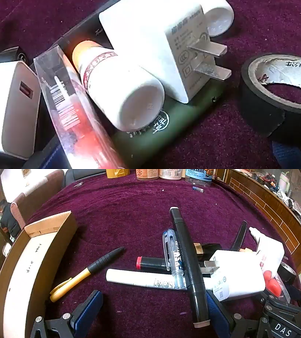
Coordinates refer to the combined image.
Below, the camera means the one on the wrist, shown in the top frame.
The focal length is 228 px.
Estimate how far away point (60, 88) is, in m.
0.086
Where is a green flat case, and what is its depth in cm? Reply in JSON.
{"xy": [164, 128], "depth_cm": 10.4}
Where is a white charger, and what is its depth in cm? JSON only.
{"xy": [161, 44], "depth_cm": 8.7}
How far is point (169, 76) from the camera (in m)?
0.097
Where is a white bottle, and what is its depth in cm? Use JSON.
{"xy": [117, 85], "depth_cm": 9.0}
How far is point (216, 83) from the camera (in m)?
0.118
